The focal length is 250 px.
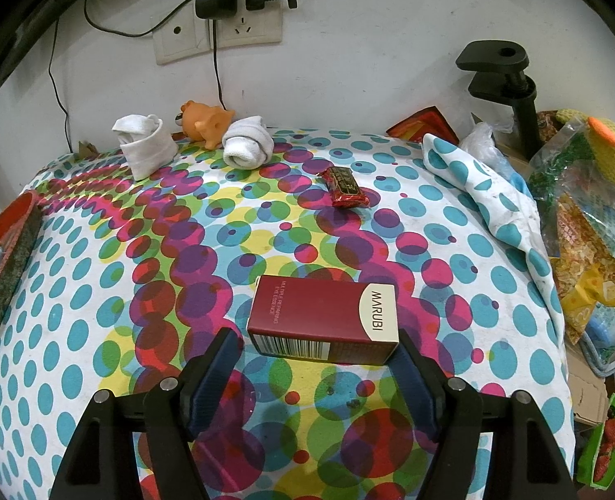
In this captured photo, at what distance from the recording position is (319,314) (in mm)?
100

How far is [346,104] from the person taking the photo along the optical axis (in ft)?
0.88

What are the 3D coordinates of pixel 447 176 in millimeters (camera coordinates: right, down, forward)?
(135, -73, 213)

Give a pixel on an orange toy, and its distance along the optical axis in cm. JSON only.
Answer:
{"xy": [205, 122], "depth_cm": 23.3}

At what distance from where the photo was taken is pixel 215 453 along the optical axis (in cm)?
8.1

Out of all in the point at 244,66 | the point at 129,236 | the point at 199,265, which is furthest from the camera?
the point at 244,66

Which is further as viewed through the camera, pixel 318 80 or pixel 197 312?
pixel 318 80

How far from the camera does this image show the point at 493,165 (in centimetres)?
18.6

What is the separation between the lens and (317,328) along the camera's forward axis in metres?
0.10

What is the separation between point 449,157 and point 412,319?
0.512 feet

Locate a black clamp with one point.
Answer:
[507,83]

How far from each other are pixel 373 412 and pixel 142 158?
0.976 feet

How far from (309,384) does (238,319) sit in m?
0.05

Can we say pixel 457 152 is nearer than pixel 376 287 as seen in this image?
No

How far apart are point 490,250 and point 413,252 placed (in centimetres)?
7.3

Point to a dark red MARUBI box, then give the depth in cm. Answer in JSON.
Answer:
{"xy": [314, 314], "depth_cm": 10.0}

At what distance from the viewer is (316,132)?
0.29 metres

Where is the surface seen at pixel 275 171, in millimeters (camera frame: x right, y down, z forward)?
(-30, -73, 225)

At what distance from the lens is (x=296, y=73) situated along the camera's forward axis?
24.6 centimetres

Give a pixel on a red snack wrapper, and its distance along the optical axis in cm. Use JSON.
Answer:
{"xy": [346, 188], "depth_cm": 17.3}

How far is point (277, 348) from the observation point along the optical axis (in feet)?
0.34
